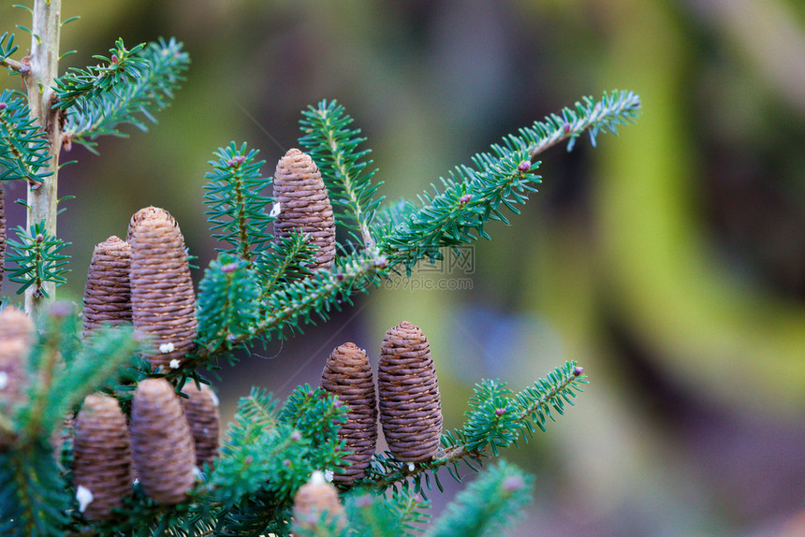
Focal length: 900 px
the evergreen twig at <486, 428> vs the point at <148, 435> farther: The evergreen twig at <486, 428>
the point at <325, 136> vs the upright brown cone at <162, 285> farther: The point at <325, 136>
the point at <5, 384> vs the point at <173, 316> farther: The point at <173, 316>
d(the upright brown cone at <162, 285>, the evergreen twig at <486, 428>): 145 millimeters
